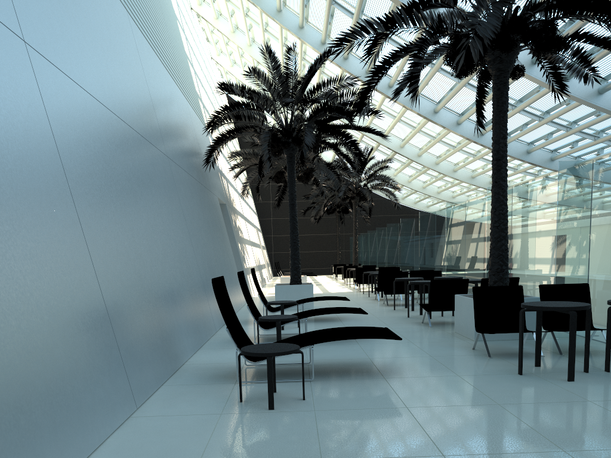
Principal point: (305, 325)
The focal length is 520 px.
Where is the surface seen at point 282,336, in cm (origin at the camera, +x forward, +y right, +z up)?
(907, -40, -18)

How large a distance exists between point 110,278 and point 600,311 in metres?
6.71

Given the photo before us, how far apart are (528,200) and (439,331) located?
3183mm

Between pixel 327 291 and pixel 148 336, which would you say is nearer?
pixel 148 336

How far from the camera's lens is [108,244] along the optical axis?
5.14 meters

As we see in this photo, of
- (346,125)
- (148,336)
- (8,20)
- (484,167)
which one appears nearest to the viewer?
(8,20)

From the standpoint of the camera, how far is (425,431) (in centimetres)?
400

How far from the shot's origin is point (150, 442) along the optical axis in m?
3.92

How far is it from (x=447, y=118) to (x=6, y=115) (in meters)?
18.3

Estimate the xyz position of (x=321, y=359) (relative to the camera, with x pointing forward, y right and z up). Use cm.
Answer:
(690, 22, -45)

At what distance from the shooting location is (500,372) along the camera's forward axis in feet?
19.2

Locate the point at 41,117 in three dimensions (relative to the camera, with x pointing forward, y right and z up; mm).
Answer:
(4304, -2185, 1722)

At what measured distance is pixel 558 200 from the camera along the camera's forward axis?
771 cm

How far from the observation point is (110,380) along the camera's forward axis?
4.34m

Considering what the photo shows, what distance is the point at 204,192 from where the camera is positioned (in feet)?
42.3

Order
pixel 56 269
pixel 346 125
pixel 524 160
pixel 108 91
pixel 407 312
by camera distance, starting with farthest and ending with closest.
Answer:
pixel 524 160 → pixel 346 125 → pixel 407 312 → pixel 108 91 → pixel 56 269

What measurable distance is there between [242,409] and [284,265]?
34.1 metres

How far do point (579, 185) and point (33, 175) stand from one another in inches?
285

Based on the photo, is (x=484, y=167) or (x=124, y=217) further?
(x=484, y=167)

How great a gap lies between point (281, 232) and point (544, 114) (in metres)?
23.6

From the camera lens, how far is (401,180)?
31.4 metres

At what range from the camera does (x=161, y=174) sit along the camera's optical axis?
333 inches

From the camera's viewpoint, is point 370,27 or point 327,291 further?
point 327,291
